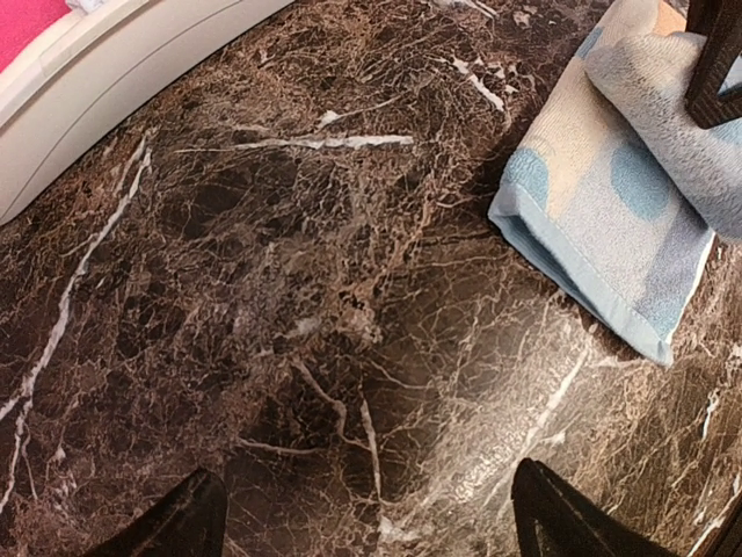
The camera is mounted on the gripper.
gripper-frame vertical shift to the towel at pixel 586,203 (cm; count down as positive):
-5.2
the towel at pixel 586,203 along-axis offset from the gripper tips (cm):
10.6
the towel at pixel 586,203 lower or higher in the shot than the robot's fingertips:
higher
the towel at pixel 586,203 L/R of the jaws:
right
